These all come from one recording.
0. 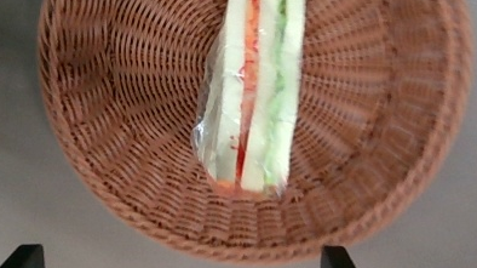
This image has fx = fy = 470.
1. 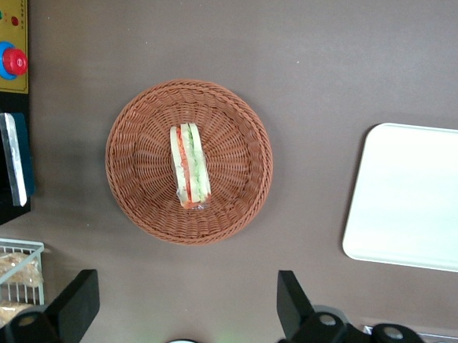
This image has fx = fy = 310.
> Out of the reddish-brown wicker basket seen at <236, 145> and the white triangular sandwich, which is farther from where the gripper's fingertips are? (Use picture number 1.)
the reddish-brown wicker basket
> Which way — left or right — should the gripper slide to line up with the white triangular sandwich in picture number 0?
right
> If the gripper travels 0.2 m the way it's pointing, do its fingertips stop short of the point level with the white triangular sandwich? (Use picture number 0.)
no
